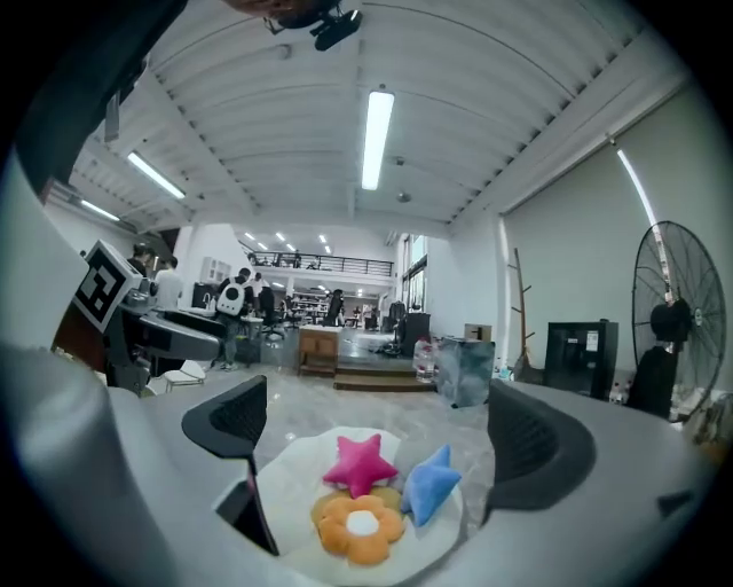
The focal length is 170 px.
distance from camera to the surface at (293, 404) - 164.6 cm
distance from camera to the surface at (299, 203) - 284.3 cm
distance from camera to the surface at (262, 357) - 279.0 cm
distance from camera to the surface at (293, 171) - 203.4 cm
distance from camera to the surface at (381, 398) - 206.0 cm
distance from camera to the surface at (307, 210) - 298.9 cm
